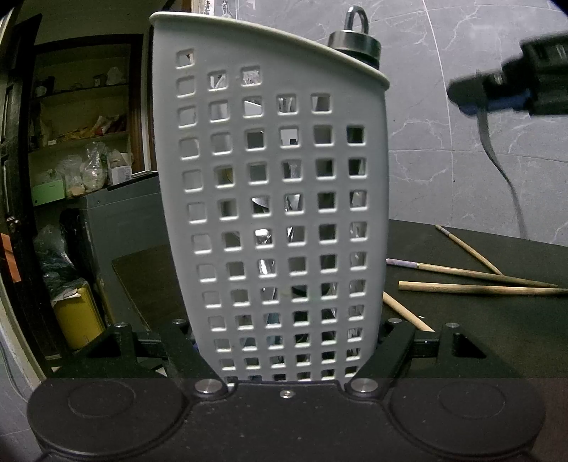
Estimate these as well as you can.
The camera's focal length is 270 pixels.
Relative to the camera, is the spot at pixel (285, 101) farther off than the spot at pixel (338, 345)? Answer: No
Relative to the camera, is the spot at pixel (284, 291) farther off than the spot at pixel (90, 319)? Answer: No
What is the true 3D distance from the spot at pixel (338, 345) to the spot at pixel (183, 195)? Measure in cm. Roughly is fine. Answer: Approximately 7 centimetres
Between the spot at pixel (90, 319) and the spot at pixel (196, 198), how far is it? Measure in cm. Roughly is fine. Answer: Approximately 152 centimetres
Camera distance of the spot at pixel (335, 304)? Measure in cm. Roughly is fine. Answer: Approximately 8 centimetres
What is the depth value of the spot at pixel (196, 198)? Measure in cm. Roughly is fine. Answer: Approximately 7 centimetres
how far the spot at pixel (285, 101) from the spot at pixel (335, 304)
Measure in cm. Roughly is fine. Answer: Approximately 6 centimetres
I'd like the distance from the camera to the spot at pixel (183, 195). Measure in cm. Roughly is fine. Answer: Approximately 7 centimetres
